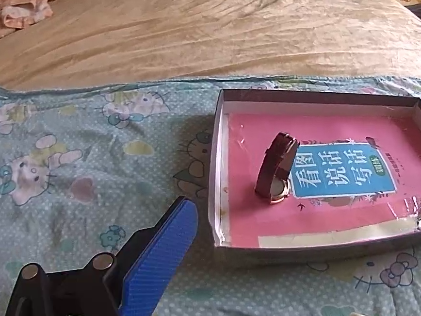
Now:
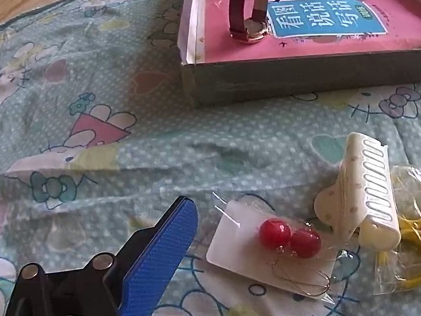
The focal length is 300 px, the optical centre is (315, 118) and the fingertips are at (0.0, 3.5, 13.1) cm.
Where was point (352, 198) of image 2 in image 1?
out of view
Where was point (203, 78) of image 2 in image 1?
[233, 255]
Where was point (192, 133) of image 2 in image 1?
[222, 298]
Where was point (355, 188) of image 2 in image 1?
out of view
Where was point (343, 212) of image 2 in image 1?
out of view
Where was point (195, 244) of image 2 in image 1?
out of view
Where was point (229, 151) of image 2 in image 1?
out of view
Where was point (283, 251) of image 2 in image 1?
out of view
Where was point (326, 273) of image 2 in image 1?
out of view
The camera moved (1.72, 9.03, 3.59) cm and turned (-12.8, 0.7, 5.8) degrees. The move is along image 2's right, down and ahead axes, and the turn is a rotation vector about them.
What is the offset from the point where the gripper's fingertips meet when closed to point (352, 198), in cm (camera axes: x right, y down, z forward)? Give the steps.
In image 1: out of view, so can't triangulate
Depth ≈ 14.4 cm
Right of the camera ≈ 1.8 cm
Down from the camera ≈ 4.0 cm
Offset = (right, down, depth) - fingertips = (1.8, 4.0, 14.4) - (0.0, 3.5, 13.1) = (1.8, 0.5, 1.3) cm
If I closed now, would that point be between the fingertips? maybe
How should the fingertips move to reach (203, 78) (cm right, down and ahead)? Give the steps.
In image 1: (233, 255)
Lens distortion: too large to triangulate
Depth ≈ 18.9 cm
Right of the camera ≈ -7.5 cm
Down from the camera ≈ -2.7 cm
Offset = (right, down, depth) - fingertips = (-7.5, -2.7, 18.9) - (0.0, 3.5, 13.1) = (-7.5, -6.2, 5.8) cm
If I closed now, would that point be between the fingertips? no
